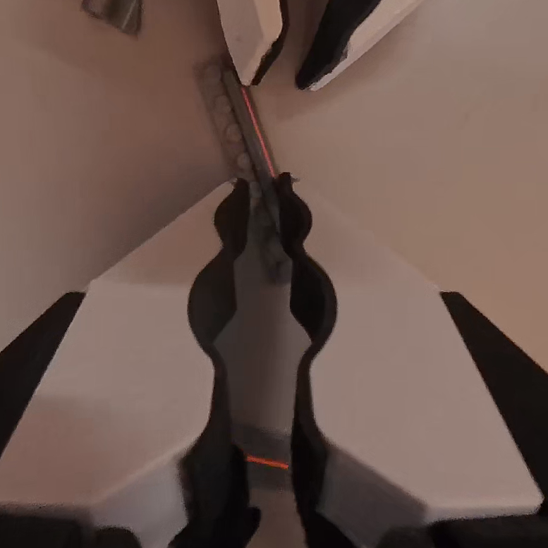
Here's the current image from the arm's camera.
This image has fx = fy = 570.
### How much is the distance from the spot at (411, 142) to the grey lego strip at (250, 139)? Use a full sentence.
The grey lego strip at (250, 139) lies at a distance from the spot at (411, 142) of about 47 mm.

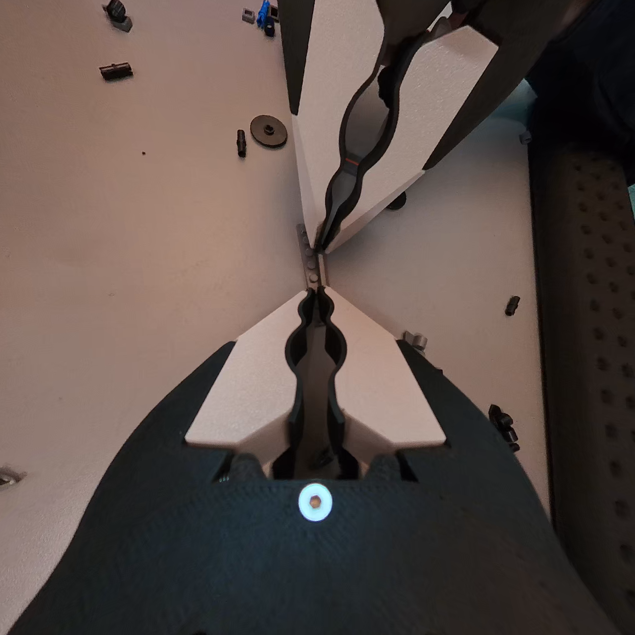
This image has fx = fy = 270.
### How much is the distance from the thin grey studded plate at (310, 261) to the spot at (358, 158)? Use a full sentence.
The spot at (358, 158) lies at a distance from the thin grey studded plate at (310, 261) of about 92 mm.

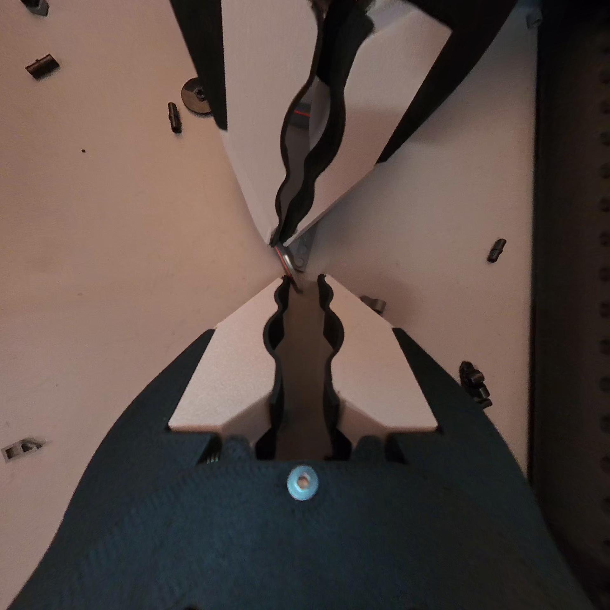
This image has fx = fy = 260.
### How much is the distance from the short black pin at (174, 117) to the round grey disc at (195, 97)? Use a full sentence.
The round grey disc at (195, 97) lies at a distance from the short black pin at (174, 117) of about 20 mm.

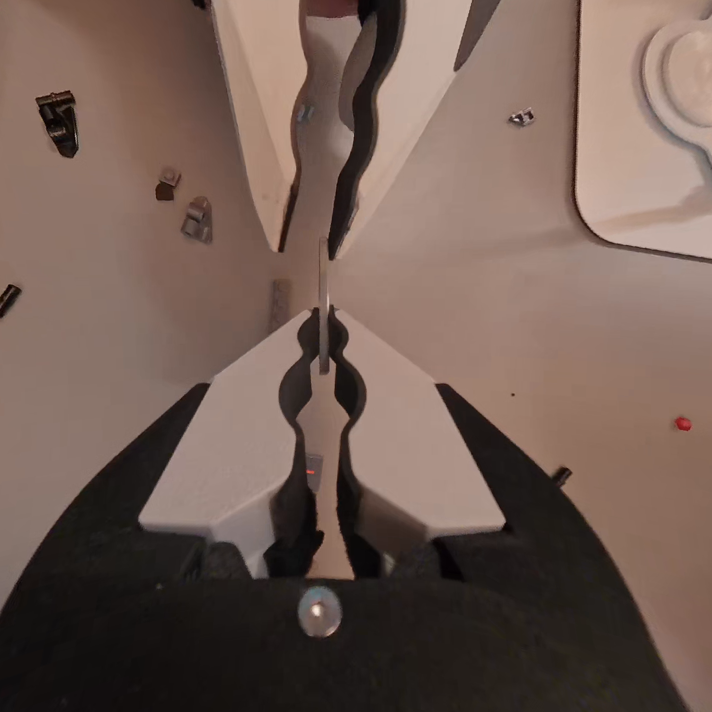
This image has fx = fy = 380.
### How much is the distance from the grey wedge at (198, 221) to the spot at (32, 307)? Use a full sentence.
The spot at (32, 307) lies at a distance from the grey wedge at (198, 221) of about 87 mm.

